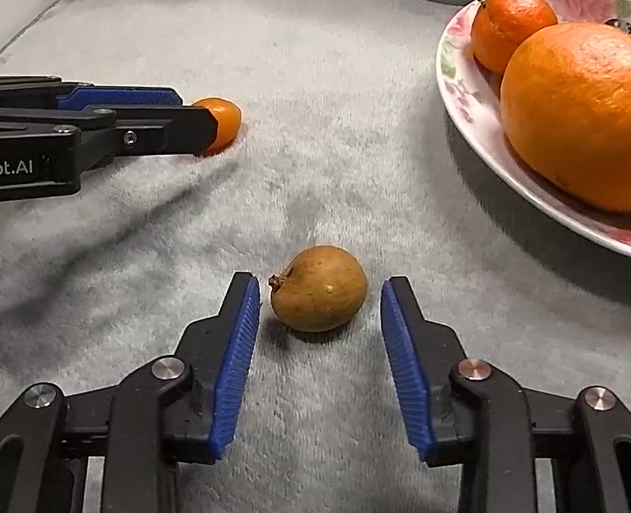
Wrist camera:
**How much farther away does point (303, 265) sit than point (78, 157)?**
About 2.3cm.

**What's the distance from my viewpoint to point (545, 481)?**
About 10.3cm.

**distance camera point (406, 317)**
About 10.4cm.

